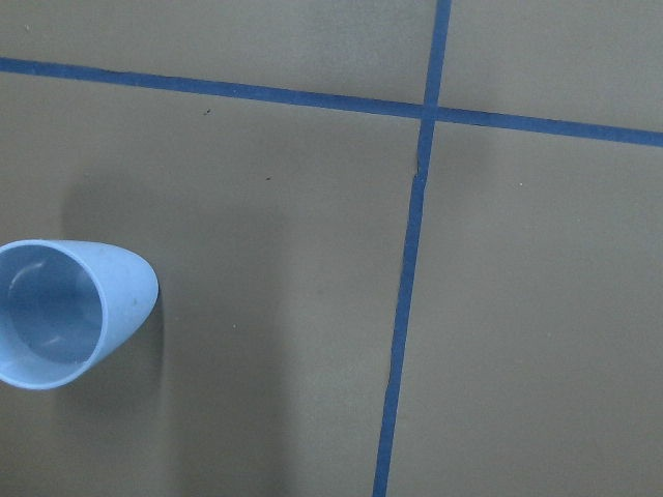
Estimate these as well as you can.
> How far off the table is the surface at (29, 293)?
Approx. 0.056 m
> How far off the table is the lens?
Approx. 0.351 m
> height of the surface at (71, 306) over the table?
Approx. 0.026 m
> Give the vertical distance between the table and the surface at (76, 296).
Approx. 0.023 m
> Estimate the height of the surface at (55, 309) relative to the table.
Approx. 0.037 m
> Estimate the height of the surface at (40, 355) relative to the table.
Approx. 0.074 m
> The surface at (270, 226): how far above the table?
Approx. 0.000 m
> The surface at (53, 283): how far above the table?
Approx. 0.040 m
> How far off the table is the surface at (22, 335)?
Approx. 0.071 m
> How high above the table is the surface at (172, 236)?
Approx. 0.000 m
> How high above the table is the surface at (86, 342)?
Approx. 0.037 m
